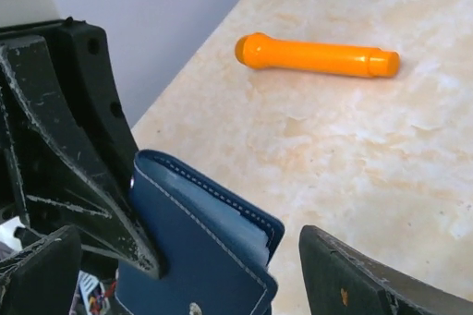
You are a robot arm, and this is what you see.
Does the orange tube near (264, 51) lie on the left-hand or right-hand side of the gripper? Right
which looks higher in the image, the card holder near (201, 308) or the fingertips The fingertips
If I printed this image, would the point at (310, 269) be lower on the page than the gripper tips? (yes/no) Yes
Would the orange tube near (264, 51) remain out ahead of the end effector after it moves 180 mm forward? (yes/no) Yes
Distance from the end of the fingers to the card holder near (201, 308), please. Roughly 44 mm
